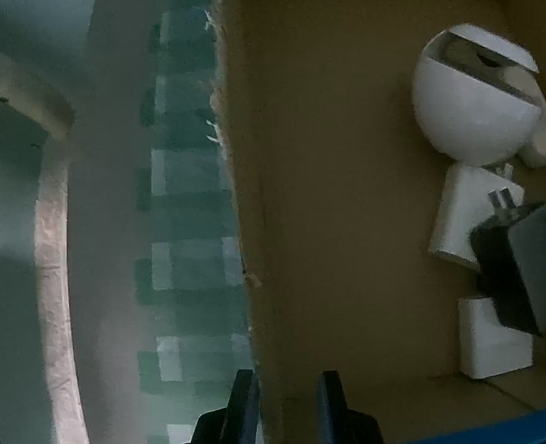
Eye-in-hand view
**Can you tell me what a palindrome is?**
A palindrome is a word or phrase that reads the same forwards and backwards, such as 'level'.

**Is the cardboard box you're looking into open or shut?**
Open

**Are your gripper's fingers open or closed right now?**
Open

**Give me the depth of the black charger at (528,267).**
Approx. 16.1 centimetres

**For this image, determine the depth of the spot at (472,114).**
Approx. 17.1 centimetres

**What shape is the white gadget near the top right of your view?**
Round, like a ball

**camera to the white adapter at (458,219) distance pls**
Approx. 19.9 centimetres

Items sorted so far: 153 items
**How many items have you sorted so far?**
153 items

